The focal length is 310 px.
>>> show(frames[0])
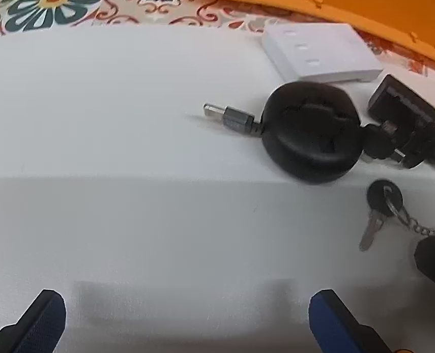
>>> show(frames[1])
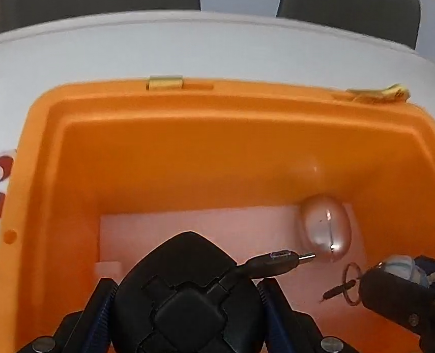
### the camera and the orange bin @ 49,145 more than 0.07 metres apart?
yes

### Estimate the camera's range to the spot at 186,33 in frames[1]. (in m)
approx. 0.472 metres

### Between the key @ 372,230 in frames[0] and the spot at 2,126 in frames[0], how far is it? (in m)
approx. 0.217 metres

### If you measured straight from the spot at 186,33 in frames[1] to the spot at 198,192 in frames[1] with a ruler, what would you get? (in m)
approx. 0.329 metres

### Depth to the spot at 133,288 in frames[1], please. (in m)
approx. 0.099 metres

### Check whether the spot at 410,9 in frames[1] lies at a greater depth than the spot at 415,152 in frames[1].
yes

